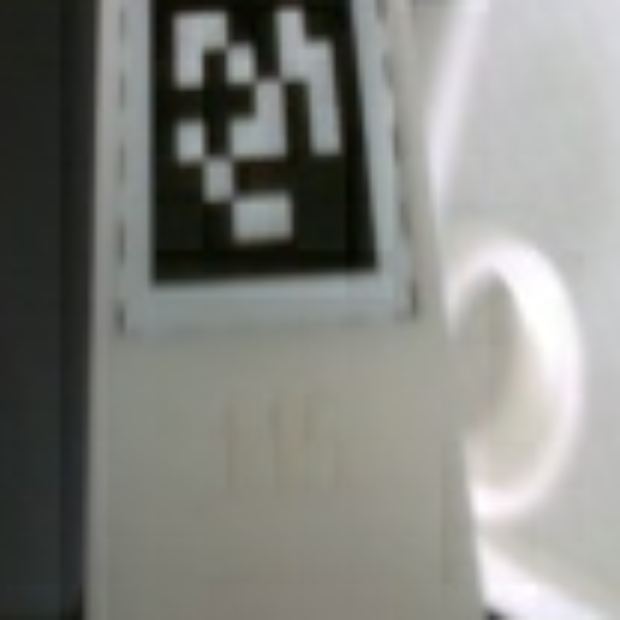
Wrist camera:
camera-to-point column 593, row 384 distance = 23.2 centimetres
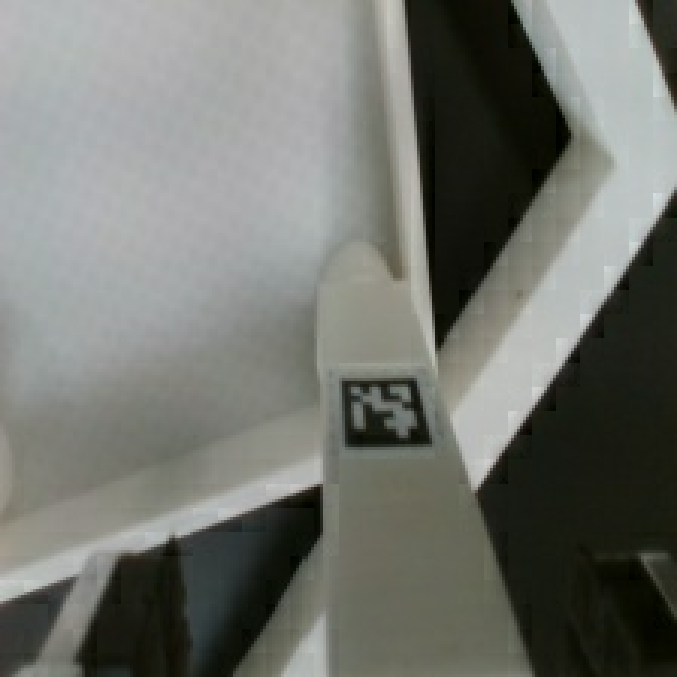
camera-to-point column 264, row 530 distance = 21.8 centimetres
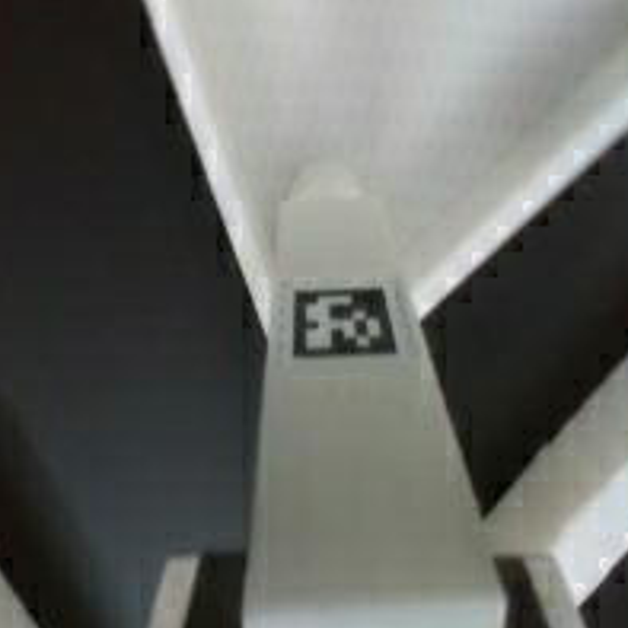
camera-to-point column 444, row 160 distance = 19.1 centimetres
